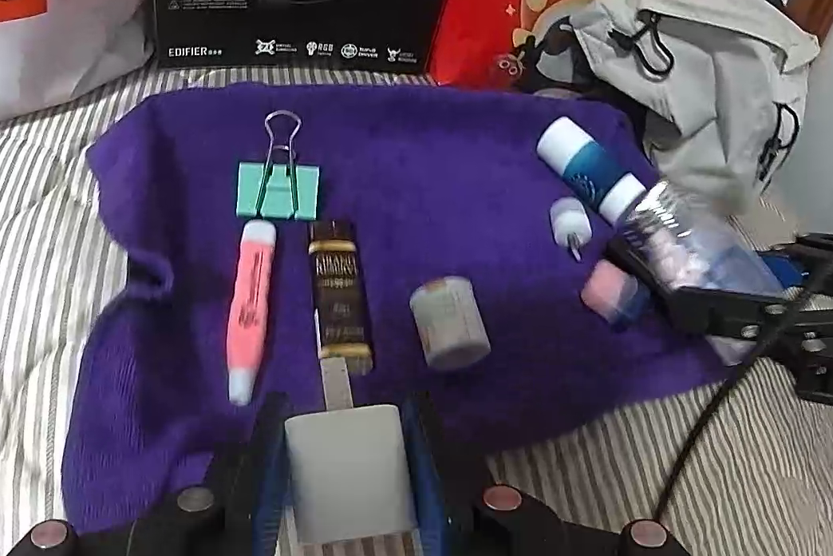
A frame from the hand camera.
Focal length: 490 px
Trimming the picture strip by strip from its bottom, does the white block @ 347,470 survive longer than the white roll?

no

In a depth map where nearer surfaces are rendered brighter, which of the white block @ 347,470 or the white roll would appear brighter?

the white block

